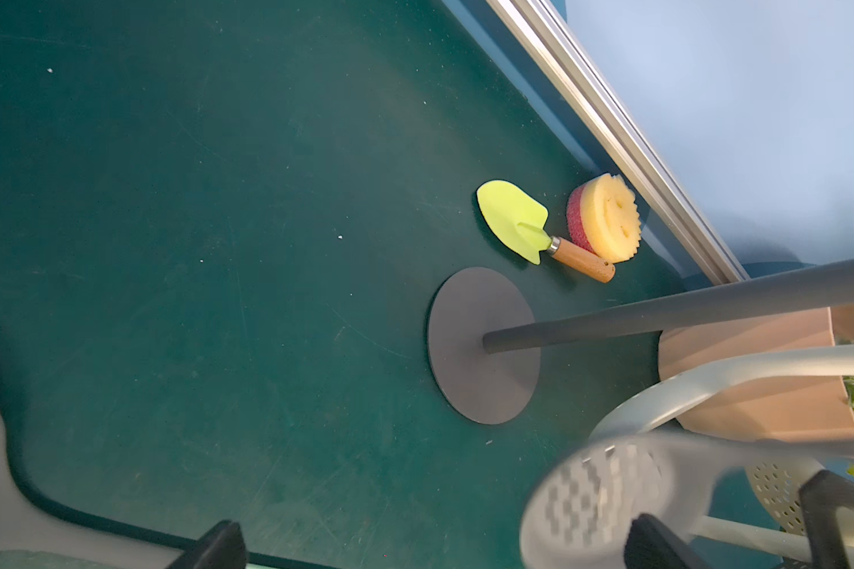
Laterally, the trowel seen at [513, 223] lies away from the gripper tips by 0.08 metres to the right.
